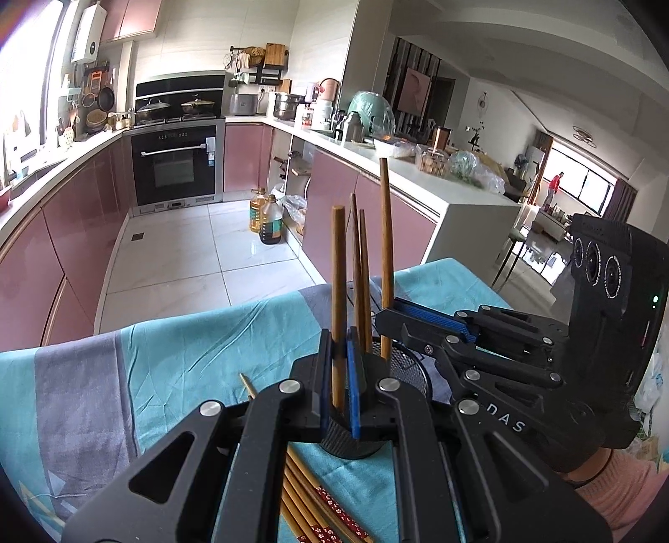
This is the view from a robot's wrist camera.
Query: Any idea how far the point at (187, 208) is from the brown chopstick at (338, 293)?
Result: 2.33 meters.
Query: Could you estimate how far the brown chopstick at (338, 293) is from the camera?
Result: 0.14 meters.
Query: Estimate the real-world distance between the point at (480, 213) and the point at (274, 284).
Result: 1.11 meters.
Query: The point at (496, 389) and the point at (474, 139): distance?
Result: 4.92 meters.
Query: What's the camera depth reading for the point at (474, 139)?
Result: 3.67 meters.
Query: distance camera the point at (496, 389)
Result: 0.08 meters.
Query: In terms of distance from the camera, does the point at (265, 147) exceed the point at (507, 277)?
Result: No.
